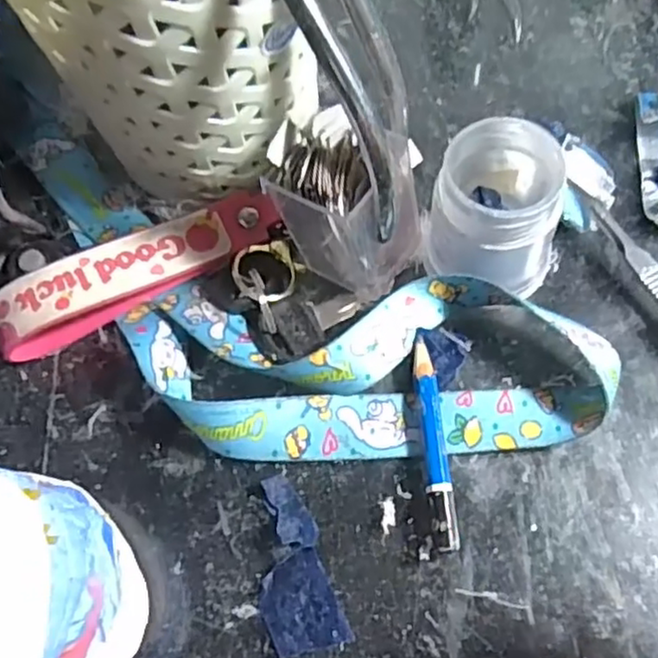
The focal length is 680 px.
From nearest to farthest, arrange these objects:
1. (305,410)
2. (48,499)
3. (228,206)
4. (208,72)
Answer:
(48,499), (208,72), (305,410), (228,206)

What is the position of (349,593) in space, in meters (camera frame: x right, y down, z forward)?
(0.006, 0.078, 0.202)

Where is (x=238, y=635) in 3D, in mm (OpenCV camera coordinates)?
(-26, 90, 200)

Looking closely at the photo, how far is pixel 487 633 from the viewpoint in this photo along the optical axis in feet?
0.64

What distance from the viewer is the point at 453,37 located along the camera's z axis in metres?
0.29

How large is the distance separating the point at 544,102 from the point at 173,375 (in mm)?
181

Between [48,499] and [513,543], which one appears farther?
[513,543]

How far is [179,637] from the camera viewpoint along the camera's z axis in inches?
7.92

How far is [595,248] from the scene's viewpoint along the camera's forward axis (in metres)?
0.24

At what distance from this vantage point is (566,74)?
278 mm

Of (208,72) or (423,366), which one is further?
(423,366)

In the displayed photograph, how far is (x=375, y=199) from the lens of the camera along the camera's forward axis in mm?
198

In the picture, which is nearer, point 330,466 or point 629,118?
point 330,466

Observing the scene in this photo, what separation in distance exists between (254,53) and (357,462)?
0.422ft

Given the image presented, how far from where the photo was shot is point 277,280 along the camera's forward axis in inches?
9.56

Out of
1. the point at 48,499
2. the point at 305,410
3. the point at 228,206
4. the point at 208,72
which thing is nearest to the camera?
the point at 48,499

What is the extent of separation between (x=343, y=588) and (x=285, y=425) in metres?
0.05

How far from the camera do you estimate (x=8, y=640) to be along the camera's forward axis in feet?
0.49

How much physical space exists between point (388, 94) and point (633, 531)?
152 millimetres

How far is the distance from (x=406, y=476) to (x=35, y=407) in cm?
12.8

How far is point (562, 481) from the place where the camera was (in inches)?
8.36

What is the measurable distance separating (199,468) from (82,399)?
4.8 centimetres

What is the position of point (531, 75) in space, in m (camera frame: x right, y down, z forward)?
(0.084, -0.105, 0.280)
